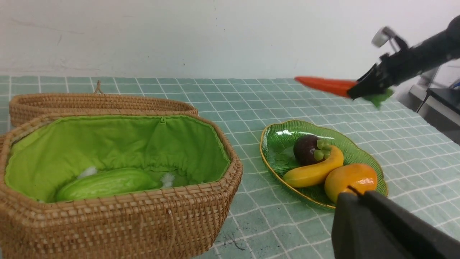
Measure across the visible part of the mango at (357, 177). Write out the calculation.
Actual size ≈ 9.6 cm
Opposite edges: (324, 189), (375, 172)
Apparent size = √((375 − 324)² + (189 − 172)²) = 54 px
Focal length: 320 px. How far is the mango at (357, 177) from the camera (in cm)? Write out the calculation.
Distance = focal length × actual size ÷ apparent size = 320 × 9.6 ÷ 54 = 56.9 cm
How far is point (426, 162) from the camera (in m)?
0.78
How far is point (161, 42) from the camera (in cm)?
74.2
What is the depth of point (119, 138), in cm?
45.4
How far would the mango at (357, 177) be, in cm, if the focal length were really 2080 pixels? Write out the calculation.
Distance = focal length × actual size ÷ apparent size = 2080 × 9.6 ÷ 54 = 369.8 cm
